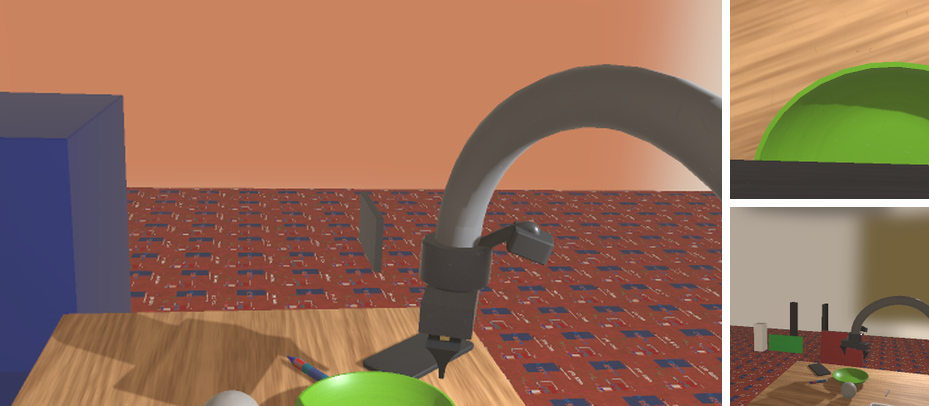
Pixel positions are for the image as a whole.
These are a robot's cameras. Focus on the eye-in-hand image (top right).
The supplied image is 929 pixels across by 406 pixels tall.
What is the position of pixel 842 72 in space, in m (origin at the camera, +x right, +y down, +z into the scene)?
(0.008, -0.015, 0.196)

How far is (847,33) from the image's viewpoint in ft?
0.73

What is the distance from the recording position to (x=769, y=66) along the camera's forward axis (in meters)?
0.24

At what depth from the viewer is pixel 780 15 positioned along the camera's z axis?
0.22m

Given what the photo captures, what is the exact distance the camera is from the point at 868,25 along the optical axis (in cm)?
21.7

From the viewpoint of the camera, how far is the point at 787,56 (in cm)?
23.3

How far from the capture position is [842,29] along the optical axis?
0.725 feet

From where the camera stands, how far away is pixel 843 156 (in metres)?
0.25

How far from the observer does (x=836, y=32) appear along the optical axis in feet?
0.73

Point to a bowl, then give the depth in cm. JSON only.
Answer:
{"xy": [893, 120], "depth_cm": 23.4}
